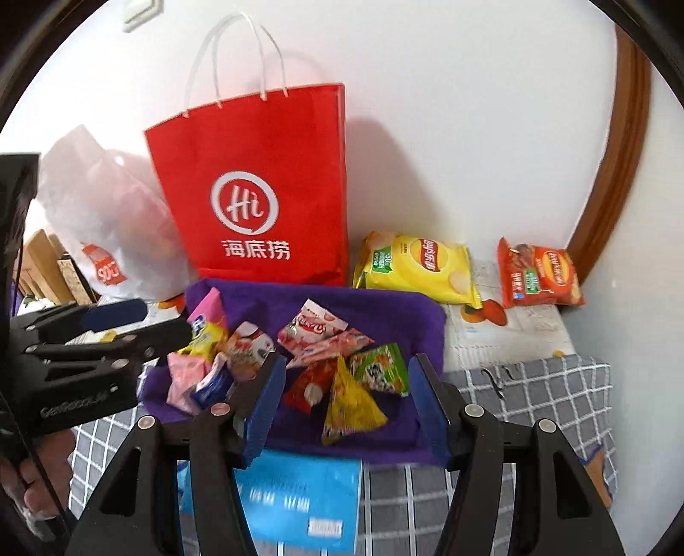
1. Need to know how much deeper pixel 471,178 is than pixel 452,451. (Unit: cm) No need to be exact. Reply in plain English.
That's about 28 cm.
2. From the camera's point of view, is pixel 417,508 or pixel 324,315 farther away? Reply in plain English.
Pixel 324,315, I'd say.
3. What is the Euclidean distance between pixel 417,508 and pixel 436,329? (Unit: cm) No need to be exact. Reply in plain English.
Roughly 21 cm.
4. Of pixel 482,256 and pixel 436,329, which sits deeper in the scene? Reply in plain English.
Pixel 482,256 is deeper.
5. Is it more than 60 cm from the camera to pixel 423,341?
No
